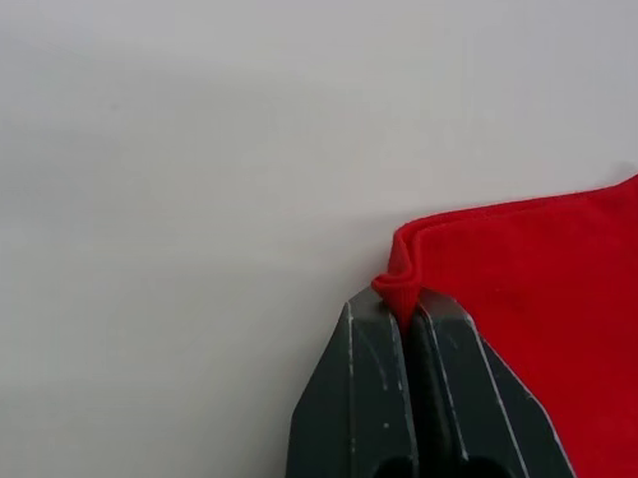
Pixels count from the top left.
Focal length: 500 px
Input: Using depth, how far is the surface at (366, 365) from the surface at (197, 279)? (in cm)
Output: approximately 4.8 cm
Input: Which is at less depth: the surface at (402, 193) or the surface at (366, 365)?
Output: the surface at (366, 365)
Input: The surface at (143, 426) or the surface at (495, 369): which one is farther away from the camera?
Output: the surface at (143, 426)
